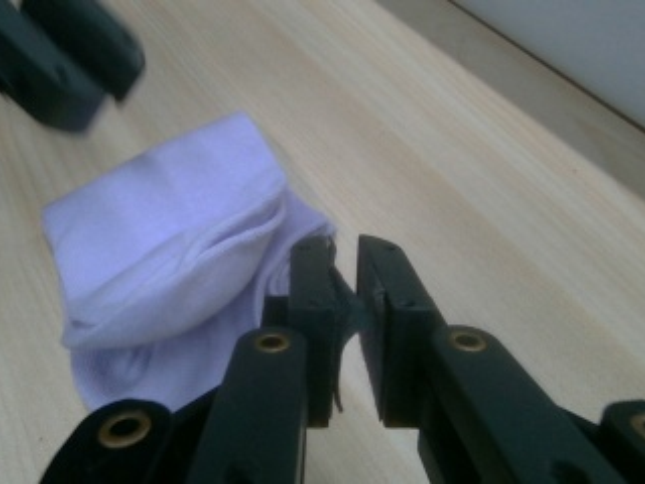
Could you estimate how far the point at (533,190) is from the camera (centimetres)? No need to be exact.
The depth is 18 cm.

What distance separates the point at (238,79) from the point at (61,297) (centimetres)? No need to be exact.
Straight line: 12 cm.

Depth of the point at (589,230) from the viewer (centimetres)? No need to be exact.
That's 17 cm.

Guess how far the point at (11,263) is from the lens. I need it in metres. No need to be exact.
0.17 m.

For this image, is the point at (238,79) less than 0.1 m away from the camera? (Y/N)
N

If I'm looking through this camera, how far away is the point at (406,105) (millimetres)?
200 mm or so.

